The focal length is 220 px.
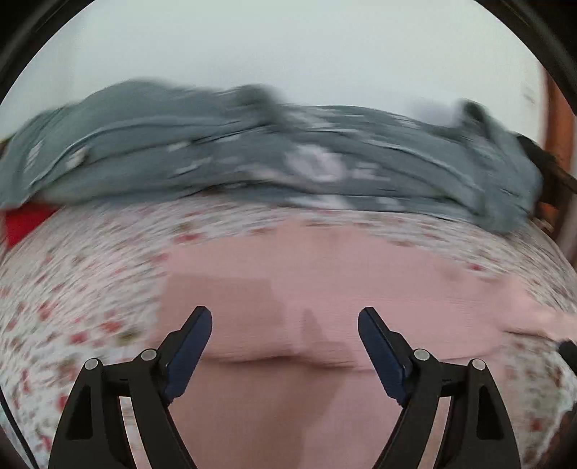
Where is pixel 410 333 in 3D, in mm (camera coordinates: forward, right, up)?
(165, 112, -74)

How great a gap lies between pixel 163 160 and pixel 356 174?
37.3 centimetres

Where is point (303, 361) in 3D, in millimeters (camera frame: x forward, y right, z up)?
(151, 14, -82)

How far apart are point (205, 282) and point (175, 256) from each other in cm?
7.3

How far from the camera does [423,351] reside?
69 mm

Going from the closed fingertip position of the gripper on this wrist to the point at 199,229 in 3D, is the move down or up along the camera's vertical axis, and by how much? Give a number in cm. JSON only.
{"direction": "up", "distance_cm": 6.7}

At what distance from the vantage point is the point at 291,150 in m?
0.367

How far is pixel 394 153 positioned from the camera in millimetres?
374

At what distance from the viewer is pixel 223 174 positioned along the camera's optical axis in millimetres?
390

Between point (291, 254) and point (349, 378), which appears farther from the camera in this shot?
point (291, 254)

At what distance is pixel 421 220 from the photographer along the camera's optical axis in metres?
0.376

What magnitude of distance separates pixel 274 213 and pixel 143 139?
0.989 feet

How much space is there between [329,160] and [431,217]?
9.83 inches

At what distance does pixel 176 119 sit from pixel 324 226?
1.148 feet

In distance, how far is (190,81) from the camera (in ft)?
1.745

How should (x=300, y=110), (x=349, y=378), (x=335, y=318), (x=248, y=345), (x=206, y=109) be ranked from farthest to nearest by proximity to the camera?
(x=300, y=110)
(x=206, y=109)
(x=335, y=318)
(x=248, y=345)
(x=349, y=378)

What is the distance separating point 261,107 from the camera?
38.1 centimetres

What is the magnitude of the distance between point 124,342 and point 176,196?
0.348 m

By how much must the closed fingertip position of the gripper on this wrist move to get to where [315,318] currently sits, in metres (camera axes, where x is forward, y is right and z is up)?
(0.053, 0.026, -0.023)

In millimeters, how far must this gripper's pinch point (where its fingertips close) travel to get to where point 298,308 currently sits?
65

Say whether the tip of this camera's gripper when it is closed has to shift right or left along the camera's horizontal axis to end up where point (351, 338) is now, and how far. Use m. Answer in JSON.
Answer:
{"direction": "right", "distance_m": 0.055}

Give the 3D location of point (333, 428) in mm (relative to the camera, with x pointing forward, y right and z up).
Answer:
(104, 30, -111)

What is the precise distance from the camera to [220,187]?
0.441 meters

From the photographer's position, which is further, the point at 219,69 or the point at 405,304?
the point at 219,69

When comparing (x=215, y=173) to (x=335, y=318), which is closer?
(x=335, y=318)

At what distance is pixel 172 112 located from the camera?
34.1 centimetres

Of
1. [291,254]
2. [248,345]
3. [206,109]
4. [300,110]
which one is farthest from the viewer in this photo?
[300,110]
